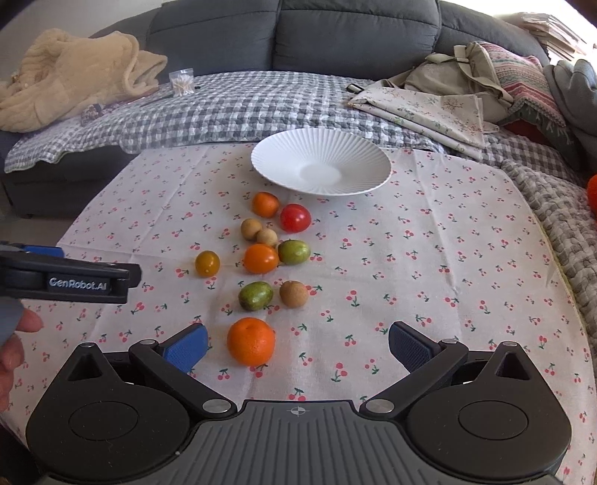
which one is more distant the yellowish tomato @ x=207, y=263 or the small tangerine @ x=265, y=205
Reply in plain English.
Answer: The small tangerine is the more distant one.
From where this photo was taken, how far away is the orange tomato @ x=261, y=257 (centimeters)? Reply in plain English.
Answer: About 29.6 cm from the camera.
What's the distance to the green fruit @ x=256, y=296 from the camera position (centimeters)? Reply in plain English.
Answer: Close to 26.5 cm.
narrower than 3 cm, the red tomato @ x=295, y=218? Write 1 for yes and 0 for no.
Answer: 0
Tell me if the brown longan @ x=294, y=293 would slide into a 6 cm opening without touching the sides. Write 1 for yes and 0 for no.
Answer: 1
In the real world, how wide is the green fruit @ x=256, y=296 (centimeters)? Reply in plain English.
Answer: My estimate is 3.6 cm.
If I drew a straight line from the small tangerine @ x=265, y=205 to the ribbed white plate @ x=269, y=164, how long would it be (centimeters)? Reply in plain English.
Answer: About 9.2 cm apart.
